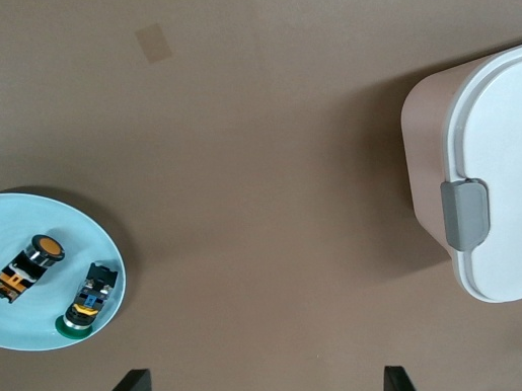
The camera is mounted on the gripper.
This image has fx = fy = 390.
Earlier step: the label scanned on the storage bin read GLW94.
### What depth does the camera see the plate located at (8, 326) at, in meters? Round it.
0.44 m

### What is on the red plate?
The plate is light blue; it holds two switch-like parts.

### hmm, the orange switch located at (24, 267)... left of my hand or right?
left

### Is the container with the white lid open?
No, its lid is closed.

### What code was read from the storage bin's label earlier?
GLW94

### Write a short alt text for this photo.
Blue plate with two small parts near a lidded container

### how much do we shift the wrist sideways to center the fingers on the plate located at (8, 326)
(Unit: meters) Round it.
left: 0.31 m

